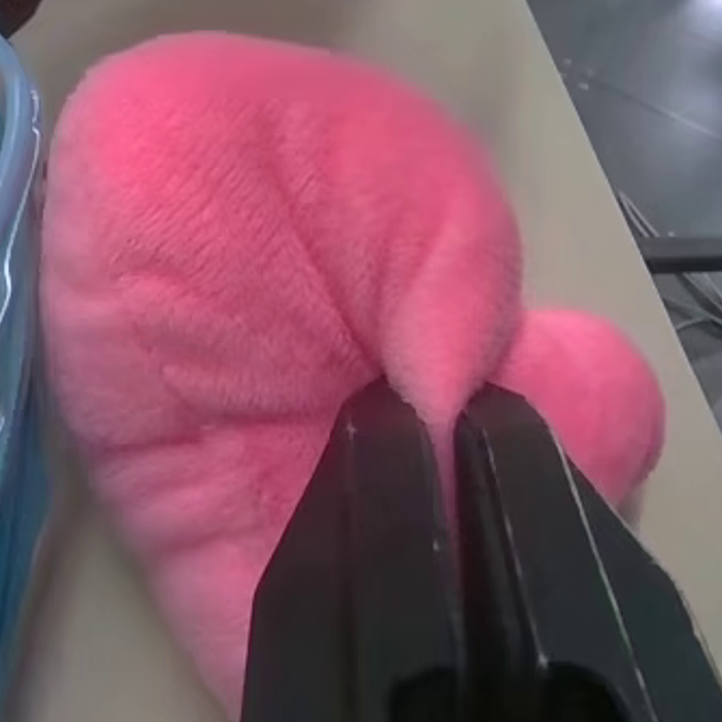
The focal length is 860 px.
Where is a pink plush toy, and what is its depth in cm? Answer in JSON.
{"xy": [279, 233], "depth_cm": 9.2}
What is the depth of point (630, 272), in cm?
17.4
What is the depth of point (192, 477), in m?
0.096
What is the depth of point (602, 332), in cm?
11.0
